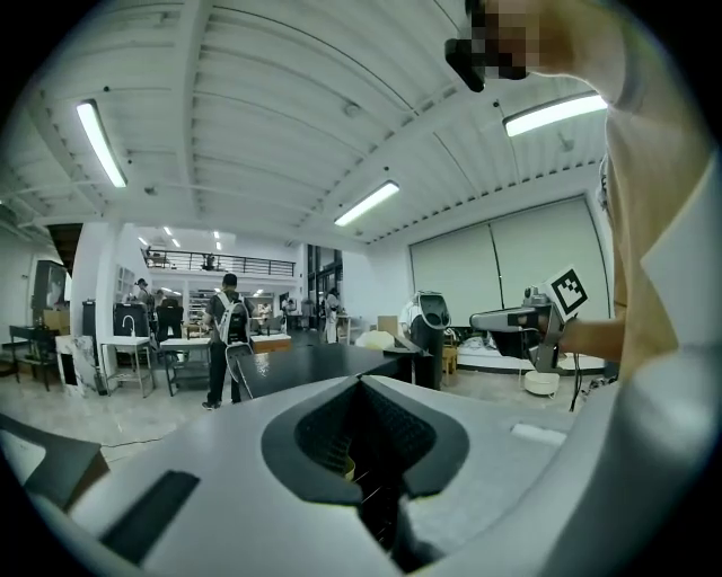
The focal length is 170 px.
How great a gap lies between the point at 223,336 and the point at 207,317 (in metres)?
0.353

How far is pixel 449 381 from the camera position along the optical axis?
6.756 ft

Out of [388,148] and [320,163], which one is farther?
[320,163]

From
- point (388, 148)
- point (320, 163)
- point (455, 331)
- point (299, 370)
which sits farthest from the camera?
point (455, 331)

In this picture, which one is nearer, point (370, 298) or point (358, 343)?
point (358, 343)

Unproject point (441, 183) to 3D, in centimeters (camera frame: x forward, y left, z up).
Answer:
(204.7, -116.6, 149.8)

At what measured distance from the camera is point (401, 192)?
228.7 centimetres

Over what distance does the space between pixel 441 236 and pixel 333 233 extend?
2249 millimetres

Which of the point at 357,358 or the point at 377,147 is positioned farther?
the point at 377,147

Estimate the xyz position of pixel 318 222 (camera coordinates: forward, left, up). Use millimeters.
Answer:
(3019, 758, 1238)

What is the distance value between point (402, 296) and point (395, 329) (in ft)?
2.346

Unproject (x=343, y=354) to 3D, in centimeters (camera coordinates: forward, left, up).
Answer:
(46.4, 4.5, -18.8)

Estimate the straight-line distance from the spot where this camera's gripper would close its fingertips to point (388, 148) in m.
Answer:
2.008

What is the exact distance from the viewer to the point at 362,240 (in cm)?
408.9

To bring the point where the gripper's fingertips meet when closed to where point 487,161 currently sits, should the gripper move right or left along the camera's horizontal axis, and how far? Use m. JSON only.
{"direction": "right", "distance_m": 1.590}

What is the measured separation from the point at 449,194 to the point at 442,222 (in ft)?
2.075

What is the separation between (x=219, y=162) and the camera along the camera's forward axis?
1.342 m

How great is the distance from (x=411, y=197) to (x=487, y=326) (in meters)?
2.719

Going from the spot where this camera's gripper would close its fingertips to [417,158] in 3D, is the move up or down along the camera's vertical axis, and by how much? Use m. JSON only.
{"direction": "up", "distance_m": 1.578}

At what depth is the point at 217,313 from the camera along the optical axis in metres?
1.503

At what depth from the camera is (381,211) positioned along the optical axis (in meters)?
2.808

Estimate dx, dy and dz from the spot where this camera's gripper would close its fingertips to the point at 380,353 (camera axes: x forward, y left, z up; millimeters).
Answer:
(345, -52, -128)

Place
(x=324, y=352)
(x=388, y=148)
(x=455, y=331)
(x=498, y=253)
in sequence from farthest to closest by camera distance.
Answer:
(x=455, y=331) → (x=498, y=253) → (x=388, y=148) → (x=324, y=352)

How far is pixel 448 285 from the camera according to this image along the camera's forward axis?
2926 millimetres

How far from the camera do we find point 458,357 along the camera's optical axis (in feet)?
8.044

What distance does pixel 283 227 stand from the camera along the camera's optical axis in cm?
300.0

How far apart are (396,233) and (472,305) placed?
2.142 meters
